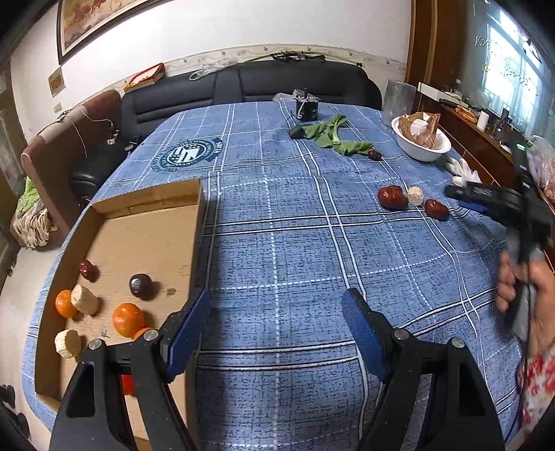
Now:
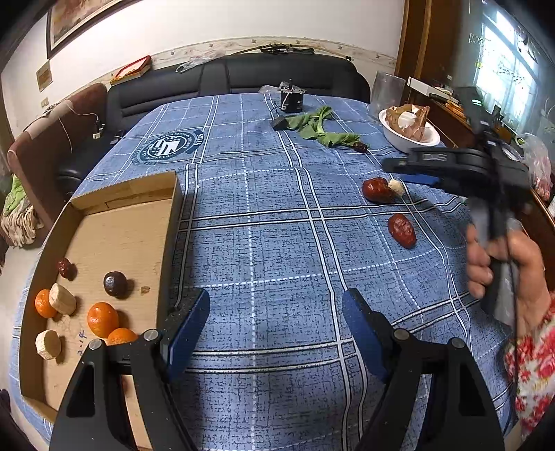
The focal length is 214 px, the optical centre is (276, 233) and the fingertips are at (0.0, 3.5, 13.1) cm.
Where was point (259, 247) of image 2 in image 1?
[282, 252]
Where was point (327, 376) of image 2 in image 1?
[346, 373]
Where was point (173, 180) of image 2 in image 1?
[198, 187]
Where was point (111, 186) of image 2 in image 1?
[135, 192]
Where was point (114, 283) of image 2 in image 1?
[140, 285]
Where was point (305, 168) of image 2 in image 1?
[323, 176]
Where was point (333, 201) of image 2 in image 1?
[351, 208]
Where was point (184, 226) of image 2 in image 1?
[209, 231]
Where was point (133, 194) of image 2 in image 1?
[156, 200]
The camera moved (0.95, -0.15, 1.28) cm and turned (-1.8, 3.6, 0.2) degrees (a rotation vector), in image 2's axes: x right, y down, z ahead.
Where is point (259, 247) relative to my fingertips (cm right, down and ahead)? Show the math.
Same point in image 1: (282, 252)
Lens distortion: small
Corrected for the turn = (282, 252) rotated by (1.8, -3.6, -0.2) degrees = (269, 245)
Parallax in x = 269 − 259 = 10 px
Pixels from centre = 269 − 276 = -7 px
Depth = (focal length × move right − pixels from centre × move ahead) / parallax = (214 × 0.95 − (-7) × 1.28) / 10 = (203.3 − (-8.96)) / 10 = 212.26 / 10 = 21.2 cm
Right of the camera = (x − centre x) × depth / focal length = (259 − 276) × 21.2 / 214 = -1.7 cm
Down from the camera = (y − centre y) × depth / focal length = (247 − 233) × 21.2 / 214 = 1.4 cm
Offset = (right, down, depth) − fingertips = (-1.7, 1.4, 21.2) − (0.0, 3.5, 13.1) = (-1.7, -2.1, 8.1) cm
Between the fingers? no
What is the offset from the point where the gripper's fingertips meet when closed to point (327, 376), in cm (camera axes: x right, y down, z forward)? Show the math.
Same point in image 1: (346, 373)
Lens distortion: noticeable, but triangulation still works here
Corrected for the turn = (346, 373) rotated by (1.8, -3.6, -0.2) degrees = (331, 361)
Parallax in y = 361 − 376 = -15 px
Pixels from centre = 361 − 233 = 128 px
Depth = (focal length × move down − pixels from centre × move ahead) / parallax = (214 × (-0.15) − 128 × 1.28) / (-15) = (-32.1 − 163.84) / (-15) = -195.94 / (-15) = 13.1 cm
Right of the camera ≈ 3.8 cm
Down from the camera ≈ 10.8 cm
Offset = (right, down, depth) − fingertips = (3.8, 10.8, 13.1) − (0.0, 3.5, 13.1) = (3.8, 7.3, 0.0) cm
Between the fingers? no
